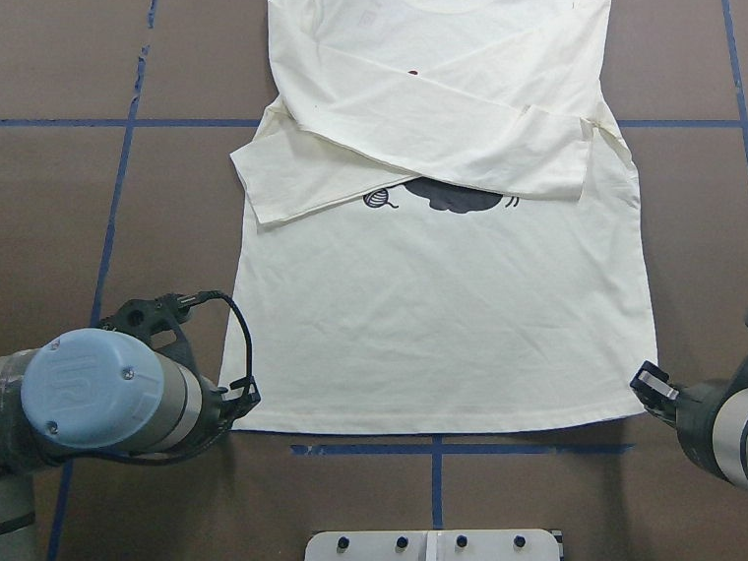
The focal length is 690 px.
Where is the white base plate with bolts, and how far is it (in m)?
(489, 544), 0.710 m
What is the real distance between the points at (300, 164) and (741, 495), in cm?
63.3
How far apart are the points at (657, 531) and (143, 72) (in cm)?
84.8
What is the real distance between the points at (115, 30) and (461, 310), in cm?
61.0
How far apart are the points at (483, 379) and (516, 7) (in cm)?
51.2
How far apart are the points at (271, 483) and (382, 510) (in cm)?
12.3
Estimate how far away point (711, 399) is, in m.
0.516
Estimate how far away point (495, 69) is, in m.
0.922
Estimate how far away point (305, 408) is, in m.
0.767
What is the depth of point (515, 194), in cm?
85.6
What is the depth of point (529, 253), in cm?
83.6
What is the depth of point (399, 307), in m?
0.813
